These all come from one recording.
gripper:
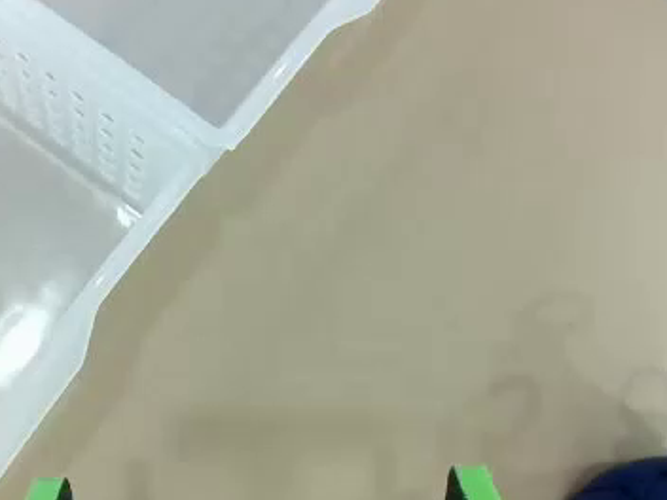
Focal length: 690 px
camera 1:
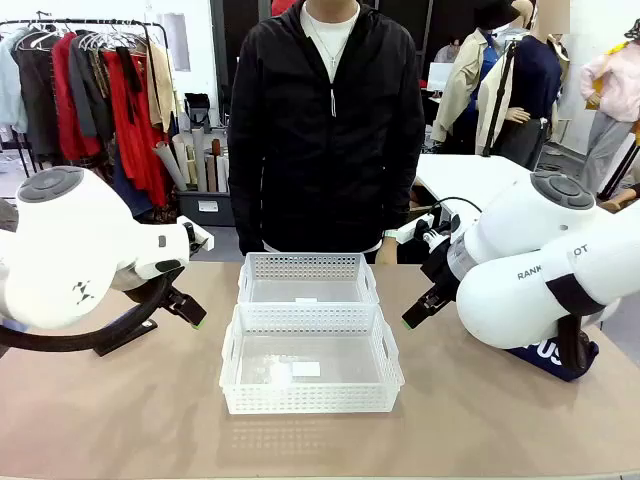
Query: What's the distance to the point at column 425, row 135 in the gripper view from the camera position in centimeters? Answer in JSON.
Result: {"result_cm": 30.2}
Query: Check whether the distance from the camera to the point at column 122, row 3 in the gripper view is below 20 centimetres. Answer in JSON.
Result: {"result": false}
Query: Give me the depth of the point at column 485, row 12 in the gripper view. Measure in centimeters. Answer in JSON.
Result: {"result_cm": 32.7}
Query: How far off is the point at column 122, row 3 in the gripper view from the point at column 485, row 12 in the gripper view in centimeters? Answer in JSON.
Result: {"result_cm": 17.5}
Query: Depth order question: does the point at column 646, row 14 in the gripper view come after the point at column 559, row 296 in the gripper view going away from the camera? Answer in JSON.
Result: {"result": true}
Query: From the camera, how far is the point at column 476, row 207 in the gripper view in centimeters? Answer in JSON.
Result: {"result_cm": 30.1}
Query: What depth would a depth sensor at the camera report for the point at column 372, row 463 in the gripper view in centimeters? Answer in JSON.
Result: {"result_cm": 26.6}
